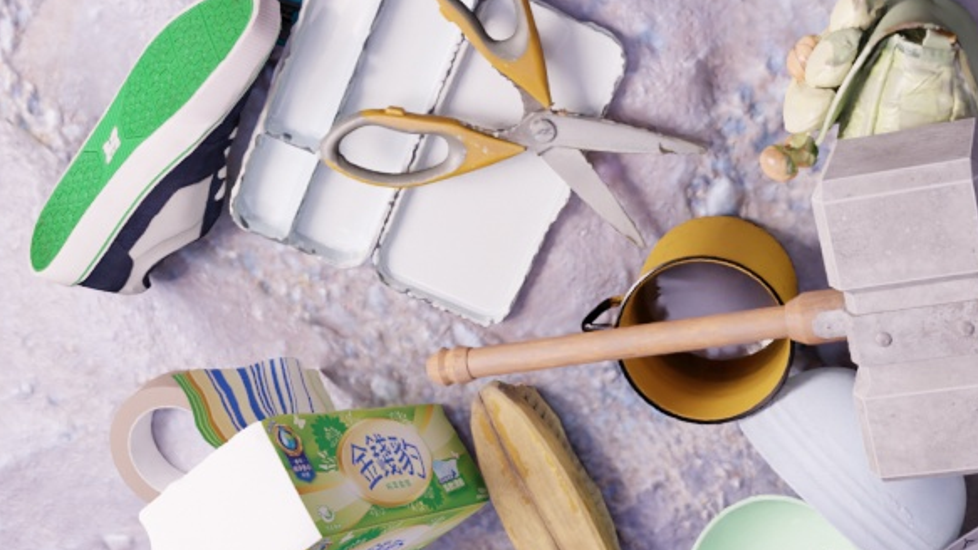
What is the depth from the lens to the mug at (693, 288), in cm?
89.9
